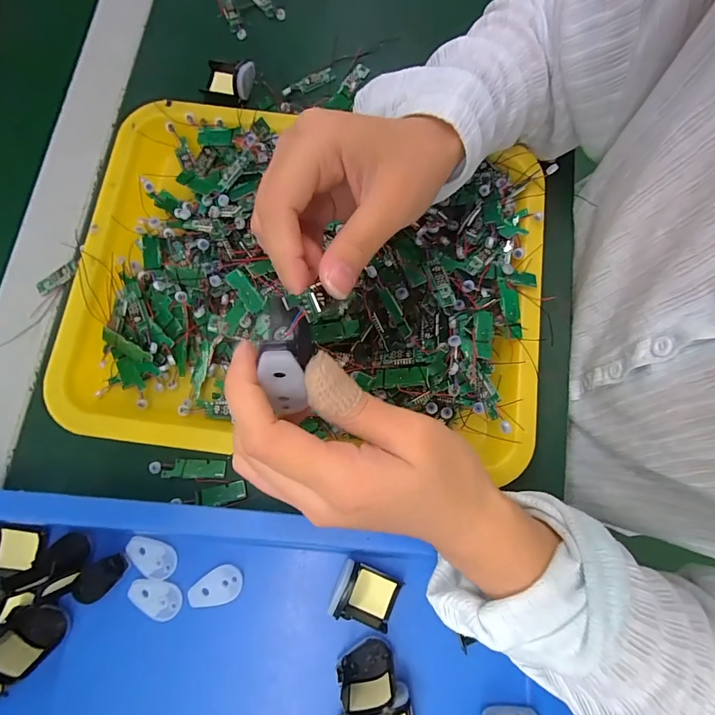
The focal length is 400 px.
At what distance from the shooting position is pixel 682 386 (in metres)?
0.22

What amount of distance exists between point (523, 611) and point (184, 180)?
0.35m

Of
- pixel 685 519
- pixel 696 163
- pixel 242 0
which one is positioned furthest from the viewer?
pixel 242 0

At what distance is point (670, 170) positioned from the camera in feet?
0.71

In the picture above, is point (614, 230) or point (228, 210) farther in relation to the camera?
point (228, 210)

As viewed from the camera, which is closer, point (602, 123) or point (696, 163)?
point (696, 163)

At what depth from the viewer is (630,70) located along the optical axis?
232 mm

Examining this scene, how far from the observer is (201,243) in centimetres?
29.7

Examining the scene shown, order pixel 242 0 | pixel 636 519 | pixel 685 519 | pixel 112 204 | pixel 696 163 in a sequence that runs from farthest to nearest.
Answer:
pixel 242 0
pixel 112 204
pixel 636 519
pixel 685 519
pixel 696 163

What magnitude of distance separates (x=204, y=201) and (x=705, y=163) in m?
0.31

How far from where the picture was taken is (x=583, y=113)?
26.7 cm

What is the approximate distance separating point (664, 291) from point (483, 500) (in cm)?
15.9

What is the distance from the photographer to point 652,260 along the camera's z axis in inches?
9.29

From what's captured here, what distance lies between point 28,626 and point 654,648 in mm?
350

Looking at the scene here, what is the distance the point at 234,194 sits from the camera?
0.31 m

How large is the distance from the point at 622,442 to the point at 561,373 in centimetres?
6.0

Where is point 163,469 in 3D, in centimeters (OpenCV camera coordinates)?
(-13.8, 8.0, 28.6)

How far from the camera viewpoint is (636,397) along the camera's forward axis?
0.25 meters

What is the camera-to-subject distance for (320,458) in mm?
141

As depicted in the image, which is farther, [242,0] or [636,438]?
[242,0]

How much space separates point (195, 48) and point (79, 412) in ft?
1.07

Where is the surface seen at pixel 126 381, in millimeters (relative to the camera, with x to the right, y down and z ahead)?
(-171, 18, 297)

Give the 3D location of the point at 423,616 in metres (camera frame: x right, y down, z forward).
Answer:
(0.043, 0.172, 0.267)
